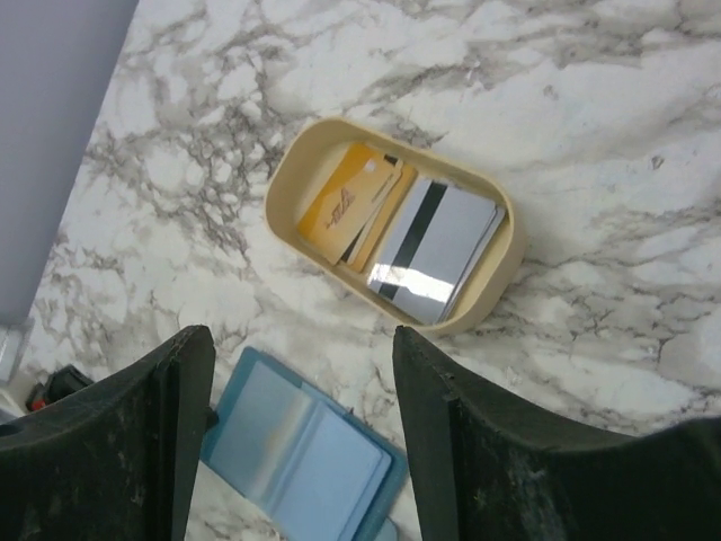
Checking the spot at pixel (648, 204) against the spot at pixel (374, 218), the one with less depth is the spot at pixel (648, 204).
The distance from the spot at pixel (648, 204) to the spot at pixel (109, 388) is 11.4 inches.
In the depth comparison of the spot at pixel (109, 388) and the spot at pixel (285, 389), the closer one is the spot at pixel (109, 388).
